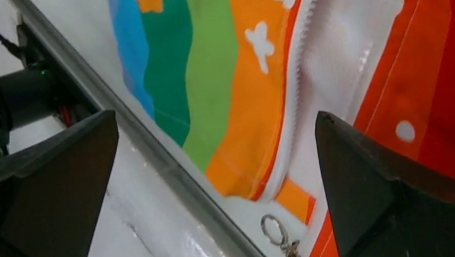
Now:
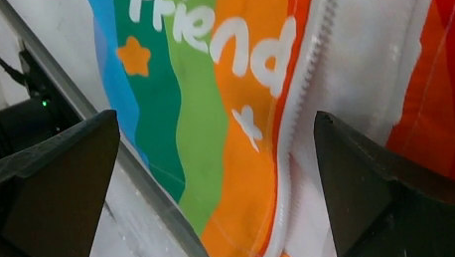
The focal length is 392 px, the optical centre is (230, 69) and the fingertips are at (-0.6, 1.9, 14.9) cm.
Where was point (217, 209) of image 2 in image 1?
[223, 141]
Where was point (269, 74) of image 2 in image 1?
out of view
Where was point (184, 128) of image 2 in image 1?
[194, 62]
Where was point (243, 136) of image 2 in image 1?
[254, 57]
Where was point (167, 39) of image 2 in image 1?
out of view
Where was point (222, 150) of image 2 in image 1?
[231, 78]
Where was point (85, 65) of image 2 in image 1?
[91, 27]
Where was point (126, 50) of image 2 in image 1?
out of view
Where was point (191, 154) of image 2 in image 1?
[199, 89]
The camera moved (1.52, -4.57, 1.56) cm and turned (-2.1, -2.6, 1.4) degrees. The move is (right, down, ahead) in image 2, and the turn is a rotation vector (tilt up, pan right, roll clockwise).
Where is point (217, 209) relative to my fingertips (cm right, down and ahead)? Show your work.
In image 1: (223, 141)
Lens distortion: small
With the camera's turn undone = (223, 141) rotated by (2.1, 2.6, -1.4) degrees = (242, 126)
Disparity in y = 126 − 209 = -83 px
Pixels from centre = 126 − 69 = 57 px
Depth = (focal length × move down − pixels from centre × move ahead) / disparity = (392 × (-4.57) − 57 × 1.56) / (-83) = (-1791.44 − 88.92) / (-83) = -1880.36 / (-83) = 22.7 cm
Right of the camera = (x − centre x) × depth / focal length = (217 − 230) × 22.7 / 392 = -0.8 cm
Down from the camera = (y − centre y) × depth / focal length = (209 − 69) × 22.7 / 392 = 8.1 cm
Offset = (right, down, depth) − fingertips = (-0.8, 8.1, 22.7) − (-0.6, 1.9, 14.9) = (-0.2, 6.2, 7.8) cm
Between the fingers? no
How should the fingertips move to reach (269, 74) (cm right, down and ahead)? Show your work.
In image 1: out of view, so can't triangulate
Depth ≈ 15.8 cm
Right of the camera = (x − centre x) × depth / focal length = (269 − 230) × 15.8 / 392 = 1.6 cm
Down from the camera = (y − centre y) × depth / focal length = (74 − 69) × 15.8 / 392 = 0.2 cm
Offset = (right, down, depth) − fingertips = (1.6, 0.2, 15.8) − (-0.6, 1.9, 14.9) = (2.2, -1.7, 0.9) cm
Between the fingers? no
